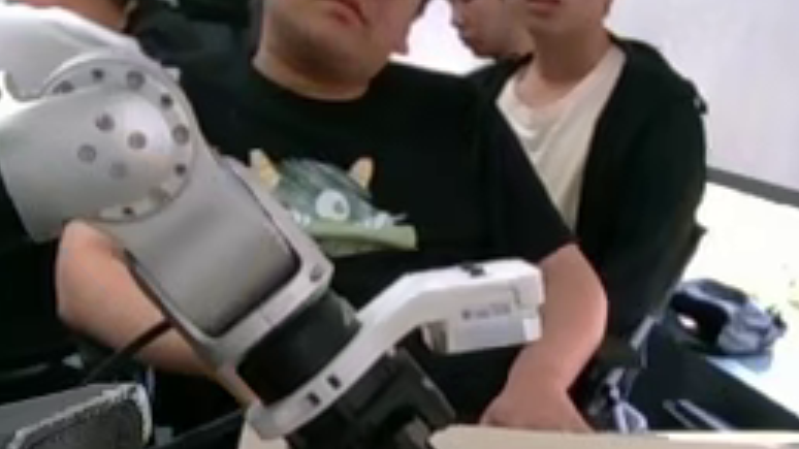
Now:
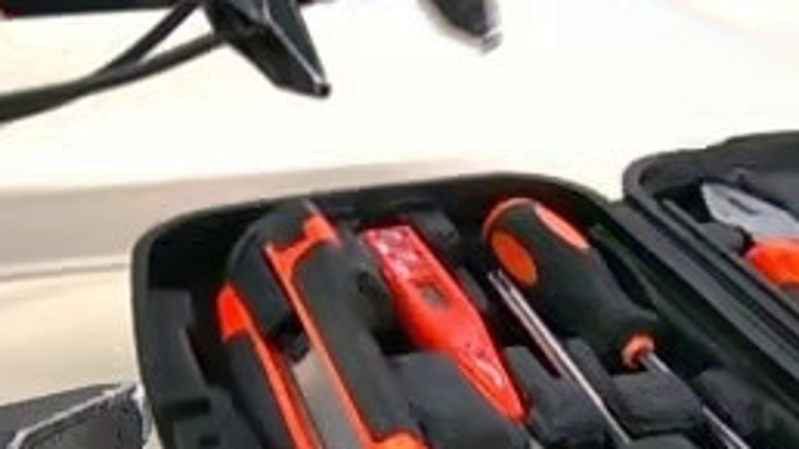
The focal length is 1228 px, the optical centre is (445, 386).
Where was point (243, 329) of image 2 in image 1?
out of view
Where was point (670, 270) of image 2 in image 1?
out of view
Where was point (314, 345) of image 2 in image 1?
out of view
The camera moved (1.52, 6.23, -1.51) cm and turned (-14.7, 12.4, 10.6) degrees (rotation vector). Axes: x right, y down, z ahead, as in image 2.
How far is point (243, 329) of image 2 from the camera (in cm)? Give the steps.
Same point in image 1: out of view, so can't triangulate
Depth ≈ 31.2 cm
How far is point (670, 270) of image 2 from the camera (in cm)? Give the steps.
Same point in image 1: out of view, so can't triangulate
Depth ≈ 33.7 cm
